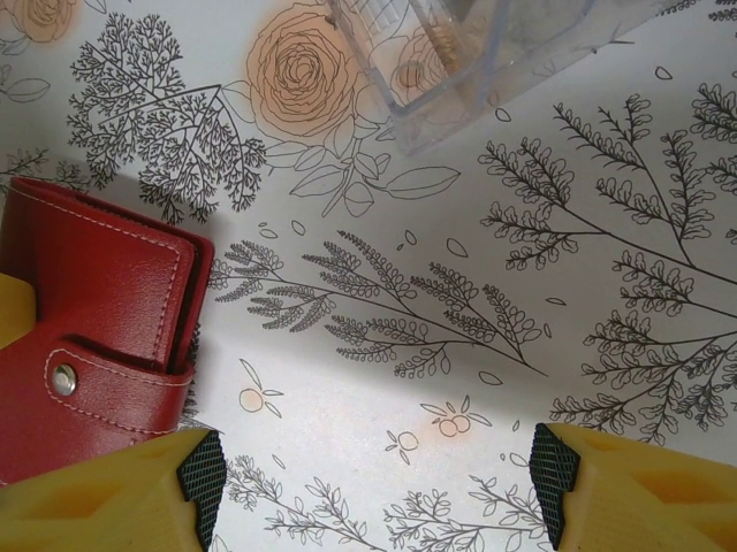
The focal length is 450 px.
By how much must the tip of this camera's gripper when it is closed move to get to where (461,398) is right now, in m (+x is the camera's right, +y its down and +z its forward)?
(0.024, -0.001, 0.033)

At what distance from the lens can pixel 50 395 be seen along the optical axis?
14.4 centimetres

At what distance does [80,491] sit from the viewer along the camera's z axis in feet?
0.231

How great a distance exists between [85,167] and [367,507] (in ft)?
0.492

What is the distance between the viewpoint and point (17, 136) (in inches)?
6.53

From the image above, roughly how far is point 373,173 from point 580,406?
8.4 centimetres

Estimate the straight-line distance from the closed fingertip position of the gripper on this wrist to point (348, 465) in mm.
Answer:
50

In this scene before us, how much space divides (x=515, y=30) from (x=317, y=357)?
106 millimetres

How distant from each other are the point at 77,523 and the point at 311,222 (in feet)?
0.305

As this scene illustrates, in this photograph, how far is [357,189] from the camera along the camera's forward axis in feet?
0.427

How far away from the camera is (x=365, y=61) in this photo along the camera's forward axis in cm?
12.7

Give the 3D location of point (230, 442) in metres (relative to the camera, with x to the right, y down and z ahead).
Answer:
(-0.047, 0.055, 0.148)

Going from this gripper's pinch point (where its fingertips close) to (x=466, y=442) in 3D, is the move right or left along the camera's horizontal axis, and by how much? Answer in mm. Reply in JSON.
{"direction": "right", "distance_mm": 26}

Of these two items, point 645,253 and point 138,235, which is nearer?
point 645,253

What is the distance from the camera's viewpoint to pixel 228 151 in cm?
14.1

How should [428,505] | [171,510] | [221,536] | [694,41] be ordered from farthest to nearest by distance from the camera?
1. [221,536]
2. [428,505]
3. [694,41]
4. [171,510]

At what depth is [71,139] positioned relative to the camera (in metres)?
0.159

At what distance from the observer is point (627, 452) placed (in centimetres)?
7.5

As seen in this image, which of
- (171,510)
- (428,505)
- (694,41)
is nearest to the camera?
(171,510)

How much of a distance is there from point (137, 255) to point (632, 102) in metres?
0.142

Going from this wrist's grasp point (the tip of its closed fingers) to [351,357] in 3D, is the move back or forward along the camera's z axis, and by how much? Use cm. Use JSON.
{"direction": "forward", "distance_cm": 4.1}

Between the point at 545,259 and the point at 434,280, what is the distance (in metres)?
0.030

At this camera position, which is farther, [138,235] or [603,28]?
[138,235]

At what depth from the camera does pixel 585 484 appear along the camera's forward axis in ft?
0.238

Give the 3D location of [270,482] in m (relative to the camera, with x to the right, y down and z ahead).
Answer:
(-0.033, 0.067, 0.145)

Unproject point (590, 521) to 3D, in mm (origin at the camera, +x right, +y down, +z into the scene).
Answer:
(35, 39, 71)

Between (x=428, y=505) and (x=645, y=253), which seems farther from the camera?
(x=428, y=505)
